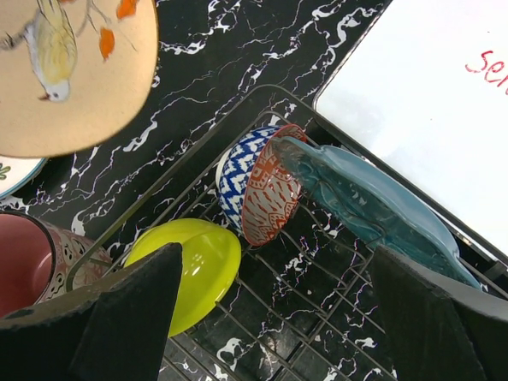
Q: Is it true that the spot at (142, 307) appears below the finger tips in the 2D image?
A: Yes.
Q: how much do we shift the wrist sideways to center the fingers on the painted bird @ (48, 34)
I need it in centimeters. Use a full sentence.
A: The horizontal offset in the image from the tool tip to the painted bird @ (48, 34) is 16.4cm to the left.
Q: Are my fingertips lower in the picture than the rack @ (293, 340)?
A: No.
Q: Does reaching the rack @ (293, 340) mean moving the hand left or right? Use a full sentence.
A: Relative to the gripper, the rack @ (293, 340) is on the right.
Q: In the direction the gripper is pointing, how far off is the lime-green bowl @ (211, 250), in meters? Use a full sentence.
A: Looking down the gripper's axis, the fingertips are behind the lime-green bowl @ (211, 250) by 0.092m.
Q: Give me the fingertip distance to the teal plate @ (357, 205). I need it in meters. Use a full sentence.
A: The teal plate @ (357, 205) is located 0.195m from the end effector's fingertips.
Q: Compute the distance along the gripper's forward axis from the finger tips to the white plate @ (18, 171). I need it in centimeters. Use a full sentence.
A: Along the gripper's pointing direction, the white plate @ (18, 171) lies ahead of the fingertips by 19.2cm.
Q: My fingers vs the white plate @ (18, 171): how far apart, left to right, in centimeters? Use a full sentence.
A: The arm's lateral step to align the jaws with the white plate @ (18, 171) is 28.9cm to the left.
